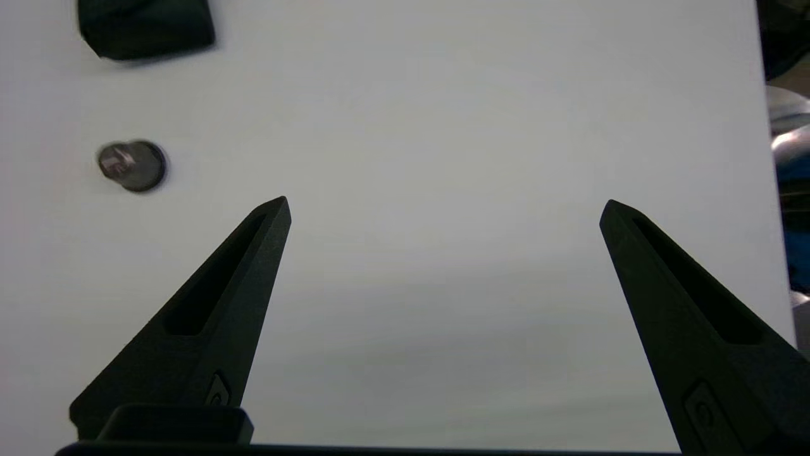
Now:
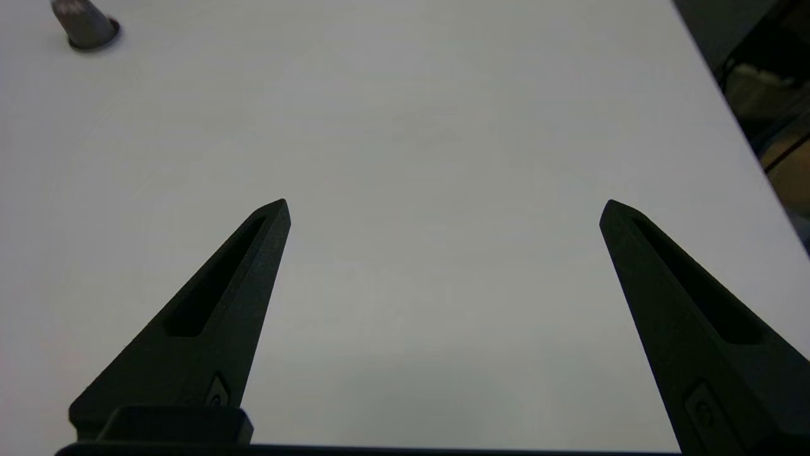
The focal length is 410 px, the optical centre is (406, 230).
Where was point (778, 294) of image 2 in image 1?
hidden
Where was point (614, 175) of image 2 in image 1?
hidden
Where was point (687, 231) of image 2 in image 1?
hidden
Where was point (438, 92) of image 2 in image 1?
[501, 222]
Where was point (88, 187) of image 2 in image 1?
hidden
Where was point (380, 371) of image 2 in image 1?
out of view
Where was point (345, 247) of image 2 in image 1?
[428, 395]
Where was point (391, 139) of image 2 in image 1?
[459, 282]
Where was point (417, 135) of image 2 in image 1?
[483, 276]
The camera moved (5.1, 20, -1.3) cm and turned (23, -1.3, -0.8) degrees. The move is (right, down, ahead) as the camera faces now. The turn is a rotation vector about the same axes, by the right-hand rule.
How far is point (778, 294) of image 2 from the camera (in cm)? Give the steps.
Match in image 1: hidden, so can't triangulate
Depth by eye ≈ 21.6 cm
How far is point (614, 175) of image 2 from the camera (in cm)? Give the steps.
Match in image 1: hidden, so can't triangulate
Depth by eye ≈ 24.9 cm
